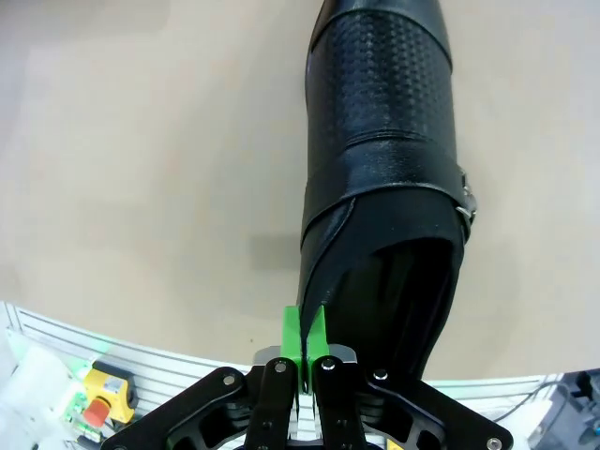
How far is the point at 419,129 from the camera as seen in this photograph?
0.390ft

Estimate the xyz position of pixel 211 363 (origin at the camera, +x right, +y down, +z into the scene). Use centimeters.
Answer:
(-12.8, 19.1, 45.9)

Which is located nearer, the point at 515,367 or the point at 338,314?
the point at 338,314

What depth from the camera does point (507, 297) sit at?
0.245m

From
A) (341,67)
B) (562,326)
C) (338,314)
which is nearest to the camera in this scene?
(341,67)

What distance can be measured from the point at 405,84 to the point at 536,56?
6.17 inches

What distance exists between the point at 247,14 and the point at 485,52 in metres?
0.160

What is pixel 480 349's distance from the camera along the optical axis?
0.867 feet

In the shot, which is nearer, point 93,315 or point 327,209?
point 327,209

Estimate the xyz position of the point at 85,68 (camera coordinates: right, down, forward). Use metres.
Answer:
(-0.160, -0.121, 0.200)

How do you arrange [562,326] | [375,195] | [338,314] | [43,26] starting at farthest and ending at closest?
[562,326], [43,26], [338,314], [375,195]

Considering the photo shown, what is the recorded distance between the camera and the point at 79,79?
20.3cm

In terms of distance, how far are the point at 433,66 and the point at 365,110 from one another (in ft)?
0.146

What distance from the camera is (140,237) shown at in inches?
9.59

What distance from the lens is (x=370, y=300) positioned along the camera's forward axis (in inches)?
6.12

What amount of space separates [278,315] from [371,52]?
19.8cm

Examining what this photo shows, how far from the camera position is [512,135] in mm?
202

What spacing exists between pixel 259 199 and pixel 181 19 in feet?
0.448

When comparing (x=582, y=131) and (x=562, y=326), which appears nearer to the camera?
(x=582, y=131)

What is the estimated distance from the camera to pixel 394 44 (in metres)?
0.129

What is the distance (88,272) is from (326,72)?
254 millimetres

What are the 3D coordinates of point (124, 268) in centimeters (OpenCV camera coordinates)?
(-14.4, 3.1, 25.4)

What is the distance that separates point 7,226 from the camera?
9.82 inches
